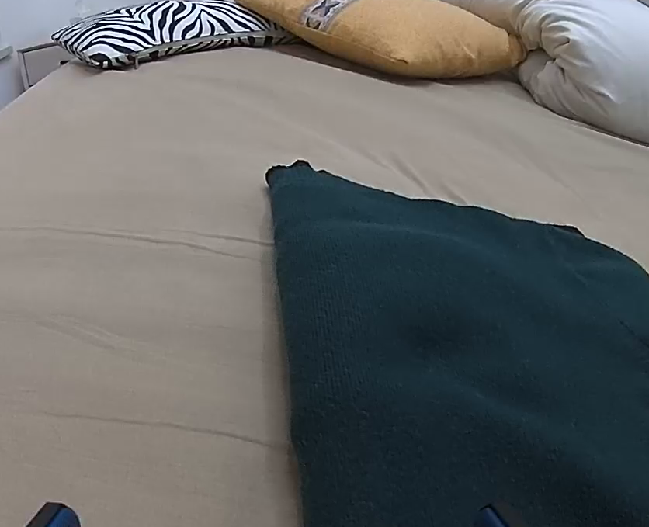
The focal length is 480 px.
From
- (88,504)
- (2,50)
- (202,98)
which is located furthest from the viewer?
(2,50)

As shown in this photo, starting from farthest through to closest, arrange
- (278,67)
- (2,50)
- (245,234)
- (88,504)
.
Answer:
(2,50) > (278,67) > (245,234) > (88,504)

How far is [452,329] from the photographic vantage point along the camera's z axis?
9.27 inches

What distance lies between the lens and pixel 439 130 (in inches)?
19.27

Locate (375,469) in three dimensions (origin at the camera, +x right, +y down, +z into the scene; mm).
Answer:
(21, 77, 168)

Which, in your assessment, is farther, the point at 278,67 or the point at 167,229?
the point at 278,67

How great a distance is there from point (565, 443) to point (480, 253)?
131 mm

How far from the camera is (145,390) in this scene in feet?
0.64

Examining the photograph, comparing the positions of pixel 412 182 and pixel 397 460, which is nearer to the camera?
pixel 397 460

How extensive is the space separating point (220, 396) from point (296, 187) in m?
0.17

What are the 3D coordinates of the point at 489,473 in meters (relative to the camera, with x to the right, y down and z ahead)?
(0.068, 0.081, 0.169)

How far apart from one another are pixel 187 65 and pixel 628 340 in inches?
25.66

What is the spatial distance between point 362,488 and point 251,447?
0.05 metres

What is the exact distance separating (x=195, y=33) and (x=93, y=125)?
346 millimetres

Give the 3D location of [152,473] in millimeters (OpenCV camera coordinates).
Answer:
(-67, 81, 164)

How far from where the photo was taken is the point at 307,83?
1.929 feet

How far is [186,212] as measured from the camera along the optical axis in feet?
1.03

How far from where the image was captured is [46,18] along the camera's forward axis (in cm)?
162.8

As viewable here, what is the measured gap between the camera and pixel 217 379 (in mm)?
204

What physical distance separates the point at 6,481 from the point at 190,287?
0.458 ft

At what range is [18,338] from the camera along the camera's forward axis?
0.21 m

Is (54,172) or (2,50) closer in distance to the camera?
(54,172)

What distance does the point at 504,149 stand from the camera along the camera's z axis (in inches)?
18.77
